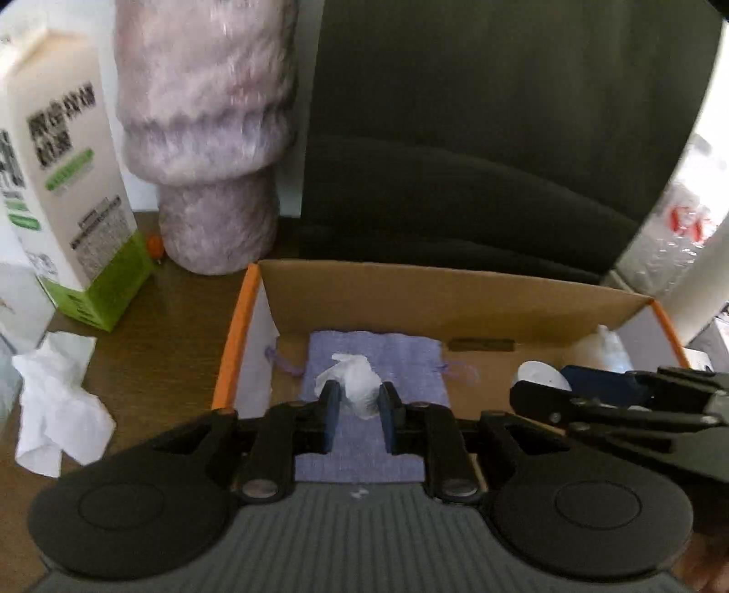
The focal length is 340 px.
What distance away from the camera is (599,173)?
0.566 ft

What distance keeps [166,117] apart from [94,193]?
0.073 metres

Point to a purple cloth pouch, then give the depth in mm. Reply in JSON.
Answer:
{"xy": [392, 356], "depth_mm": 218}

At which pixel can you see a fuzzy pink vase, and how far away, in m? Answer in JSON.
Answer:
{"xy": [205, 137], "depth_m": 0.165}

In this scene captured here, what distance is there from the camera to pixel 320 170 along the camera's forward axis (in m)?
0.189

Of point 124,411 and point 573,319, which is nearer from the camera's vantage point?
point 124,411

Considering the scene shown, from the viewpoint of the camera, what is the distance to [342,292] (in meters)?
0.198

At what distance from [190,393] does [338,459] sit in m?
0.104

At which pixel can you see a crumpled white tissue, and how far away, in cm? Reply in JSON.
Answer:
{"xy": [353, 381], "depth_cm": 14.4}

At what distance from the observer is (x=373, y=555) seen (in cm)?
4.2

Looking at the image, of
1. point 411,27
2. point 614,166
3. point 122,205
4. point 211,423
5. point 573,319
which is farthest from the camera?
point 573,319

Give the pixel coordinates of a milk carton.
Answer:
(59, 183)

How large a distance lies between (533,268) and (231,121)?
0.764 feet

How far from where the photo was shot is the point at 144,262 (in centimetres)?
23.9

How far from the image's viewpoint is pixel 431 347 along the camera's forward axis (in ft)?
0.746

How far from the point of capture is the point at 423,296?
20.4cm

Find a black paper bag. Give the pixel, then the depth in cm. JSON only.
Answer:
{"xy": [501, 137], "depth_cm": 16.8}

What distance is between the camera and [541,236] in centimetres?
21.7

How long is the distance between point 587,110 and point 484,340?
180 millimetres

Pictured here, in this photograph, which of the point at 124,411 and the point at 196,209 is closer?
the point at 124,411

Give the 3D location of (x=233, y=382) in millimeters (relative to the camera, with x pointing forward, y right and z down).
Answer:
(139, -56, 34)

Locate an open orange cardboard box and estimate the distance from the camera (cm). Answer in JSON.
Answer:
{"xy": [235, 338], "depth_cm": 15.0}

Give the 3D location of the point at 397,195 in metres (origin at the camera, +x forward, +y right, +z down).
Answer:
(0.202, 0.022, -0.068)
